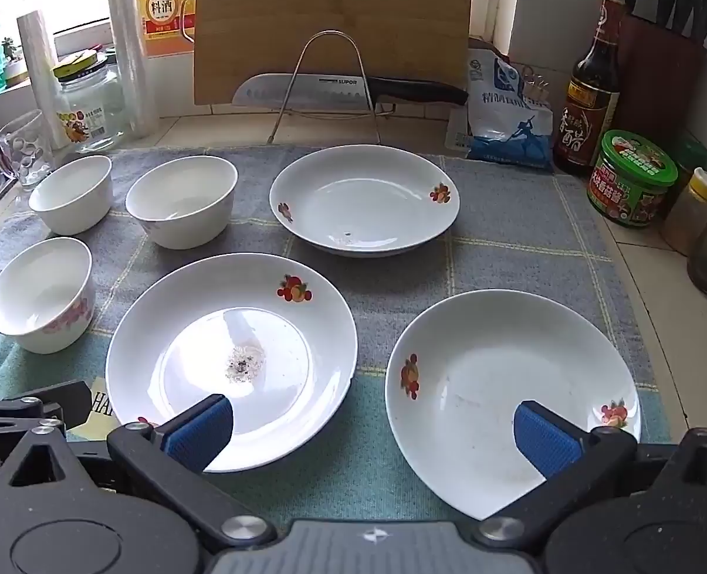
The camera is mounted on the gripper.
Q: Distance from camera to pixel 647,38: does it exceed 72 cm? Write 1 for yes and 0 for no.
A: 0
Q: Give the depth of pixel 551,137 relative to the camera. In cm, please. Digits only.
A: 52.1
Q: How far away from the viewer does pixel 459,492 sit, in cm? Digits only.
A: 23.4
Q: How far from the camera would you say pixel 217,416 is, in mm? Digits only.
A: 118
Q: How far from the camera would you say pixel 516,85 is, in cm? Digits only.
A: 49.7
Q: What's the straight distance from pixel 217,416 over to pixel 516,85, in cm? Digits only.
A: 54.3
